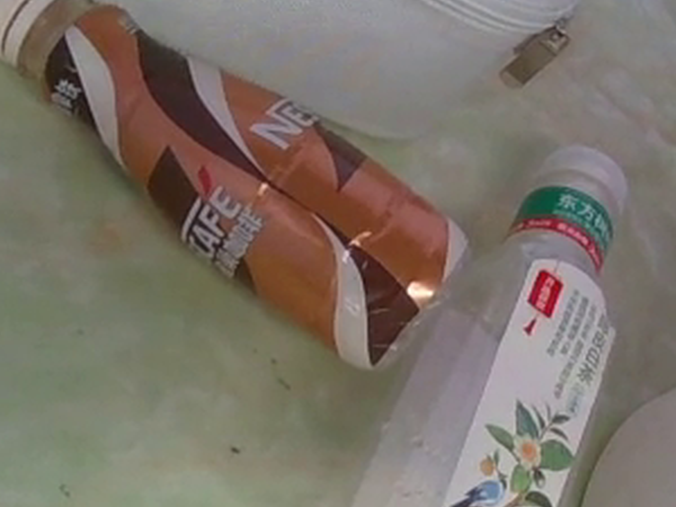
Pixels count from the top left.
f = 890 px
From the lens, the spot at pixel (120, 332) is about 28.6 centimeters away.
Comparing the worktop at (19, 481) and the spot at pixel (643, 102), the more distant object is the spot at pixel (643, 102).
The spot at pixel (273, 463) lies at roughly 29.2 centimeters from the camera.
The actual distance between the worktop at (19, 481) and the spot at pixel (120, 332) is close to 5.4 centimeters.
From the viewpoint of this photo, the spot at pixel (334, 381) is 31.6 centimeters away.
